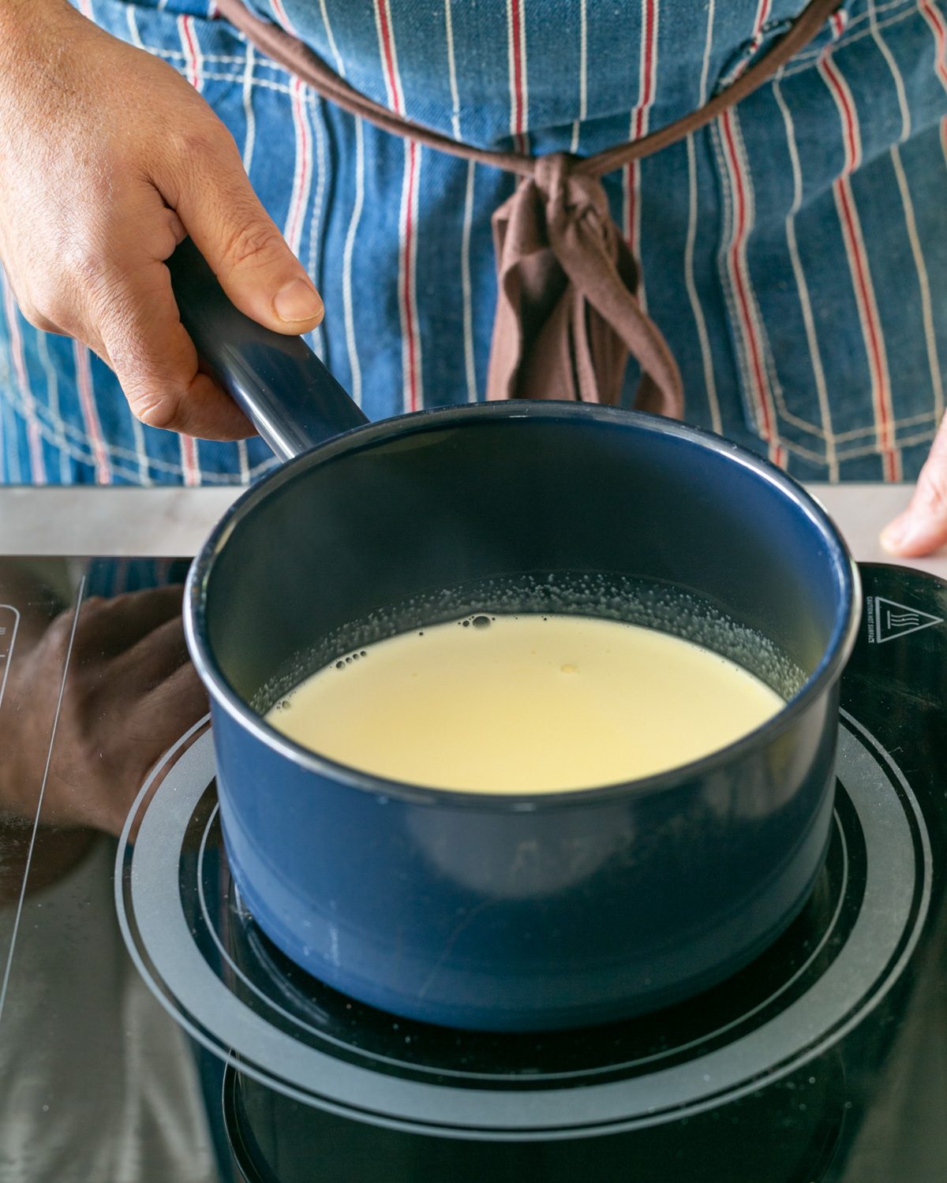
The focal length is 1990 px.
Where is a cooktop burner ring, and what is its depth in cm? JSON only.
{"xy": [548, 1100], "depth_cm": 46.9}
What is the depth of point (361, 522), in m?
0.557
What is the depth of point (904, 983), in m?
0.492
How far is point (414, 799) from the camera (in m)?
0.424
